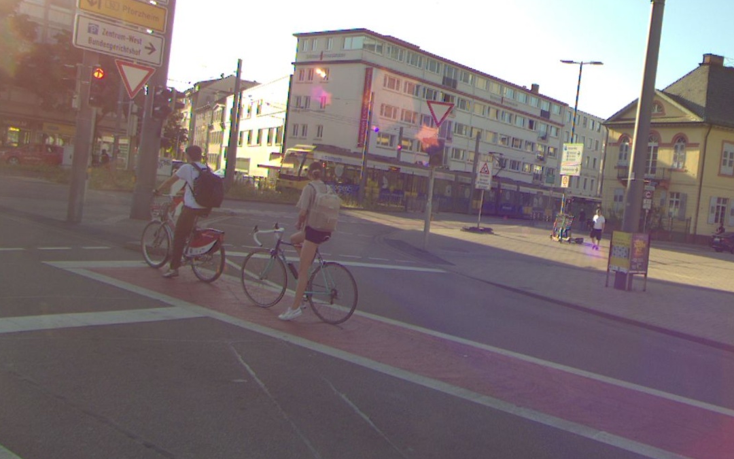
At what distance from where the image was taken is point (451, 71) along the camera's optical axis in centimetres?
7539

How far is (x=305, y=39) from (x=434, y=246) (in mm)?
54471

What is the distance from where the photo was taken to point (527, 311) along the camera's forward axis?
10.5m

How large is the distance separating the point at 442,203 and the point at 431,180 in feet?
7.26

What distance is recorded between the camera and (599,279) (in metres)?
16.3

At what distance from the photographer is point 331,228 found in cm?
755

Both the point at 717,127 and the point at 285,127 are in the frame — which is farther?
the point at 285,127

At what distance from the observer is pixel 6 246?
10859mm

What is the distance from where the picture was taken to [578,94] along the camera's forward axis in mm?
33011

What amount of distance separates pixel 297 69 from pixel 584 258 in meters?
54.0

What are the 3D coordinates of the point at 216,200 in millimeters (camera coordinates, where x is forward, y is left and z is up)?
(9444, 1959, 384)

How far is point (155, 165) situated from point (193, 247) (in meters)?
8.82

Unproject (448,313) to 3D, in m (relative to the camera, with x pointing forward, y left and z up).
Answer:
(9.54, -1.19, -1.14)

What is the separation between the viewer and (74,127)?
54978 millimetres

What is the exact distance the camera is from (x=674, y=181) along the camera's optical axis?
48657 mm

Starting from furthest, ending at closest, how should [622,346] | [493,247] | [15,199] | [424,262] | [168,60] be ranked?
1. [493,247]
2. [15,199]
3. [168,60]
4. [424,262]
5. [622,346]

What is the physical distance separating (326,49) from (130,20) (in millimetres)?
56185

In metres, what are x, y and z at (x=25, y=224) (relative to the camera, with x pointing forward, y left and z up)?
(14.07, 6.38, 0.12)

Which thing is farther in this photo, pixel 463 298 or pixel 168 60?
pixel 168 60

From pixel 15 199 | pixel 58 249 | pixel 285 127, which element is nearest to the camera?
pixel 58 249

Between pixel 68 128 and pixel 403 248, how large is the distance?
1675 inches

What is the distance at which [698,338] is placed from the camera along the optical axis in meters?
9.37

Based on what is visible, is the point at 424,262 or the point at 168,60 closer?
the point at 424,262
